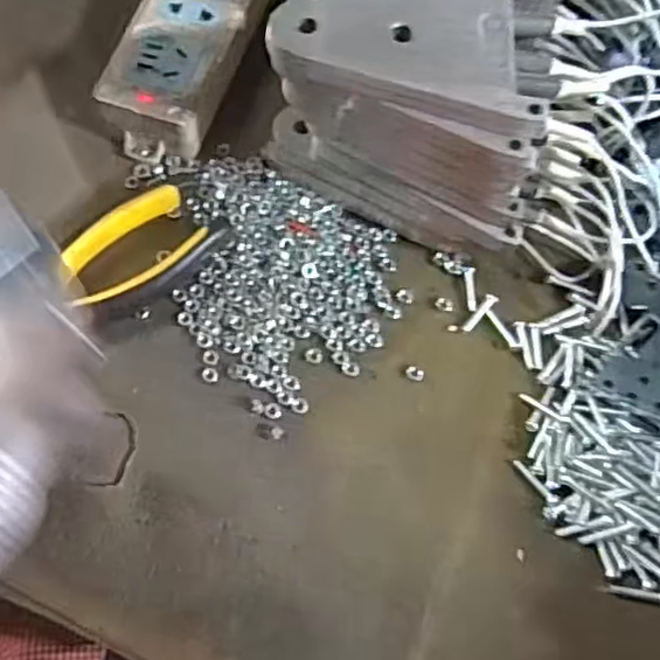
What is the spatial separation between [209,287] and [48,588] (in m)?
0.151

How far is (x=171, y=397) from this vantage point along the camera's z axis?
30.9 cm

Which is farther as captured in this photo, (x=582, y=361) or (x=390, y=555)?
(x=582, y=361)

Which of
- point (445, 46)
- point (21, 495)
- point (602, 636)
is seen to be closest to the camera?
point (21, 495)

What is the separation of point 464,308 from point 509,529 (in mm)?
102

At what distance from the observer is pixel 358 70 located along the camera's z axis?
272mm

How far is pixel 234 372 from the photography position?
31.7cm

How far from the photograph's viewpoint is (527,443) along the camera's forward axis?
0.326 meters

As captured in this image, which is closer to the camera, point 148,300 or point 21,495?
point 21,495

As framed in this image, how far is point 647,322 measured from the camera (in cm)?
34.9

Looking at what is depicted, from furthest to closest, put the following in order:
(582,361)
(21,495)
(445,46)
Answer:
(582,361) > (445,46) > (21,495)

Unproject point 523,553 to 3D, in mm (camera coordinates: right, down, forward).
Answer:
(78, 94, 309)

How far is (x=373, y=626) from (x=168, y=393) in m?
0.131

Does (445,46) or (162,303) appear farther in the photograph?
(162,303)

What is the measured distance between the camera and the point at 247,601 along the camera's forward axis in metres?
0.285

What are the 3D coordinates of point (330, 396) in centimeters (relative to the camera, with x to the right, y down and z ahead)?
(-0.2, 3.0, 32.0)

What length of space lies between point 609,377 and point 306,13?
0.202 meters

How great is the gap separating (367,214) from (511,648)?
0.669 feet

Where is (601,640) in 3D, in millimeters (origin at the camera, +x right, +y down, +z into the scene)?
(107, 127, 306)

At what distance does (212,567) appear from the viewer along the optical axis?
28.5 cm

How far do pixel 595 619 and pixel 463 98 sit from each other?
21.7 centimetres

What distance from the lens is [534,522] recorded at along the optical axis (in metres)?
0.314

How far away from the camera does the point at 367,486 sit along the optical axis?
30.7 cm
